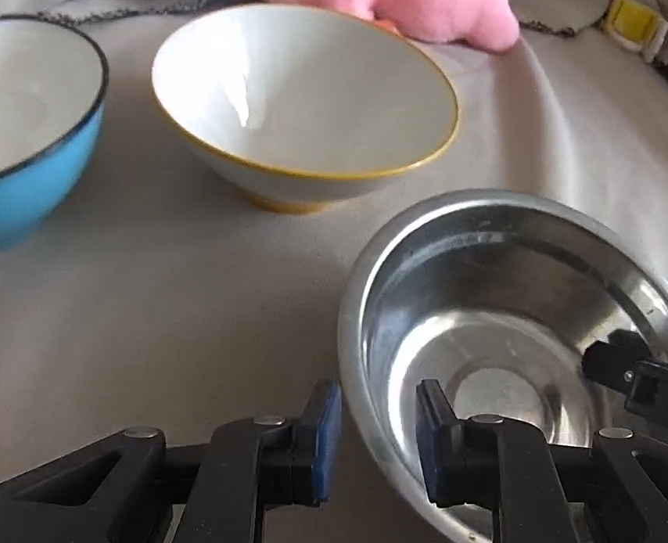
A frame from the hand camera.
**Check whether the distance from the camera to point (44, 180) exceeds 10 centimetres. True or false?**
true

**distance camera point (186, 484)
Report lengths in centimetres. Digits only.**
9.2

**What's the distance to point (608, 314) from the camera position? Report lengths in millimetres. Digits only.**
261

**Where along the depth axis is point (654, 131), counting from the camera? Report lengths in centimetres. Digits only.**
45.7

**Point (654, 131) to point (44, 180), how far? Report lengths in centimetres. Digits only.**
47.8

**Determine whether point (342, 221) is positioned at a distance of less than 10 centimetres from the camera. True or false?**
false

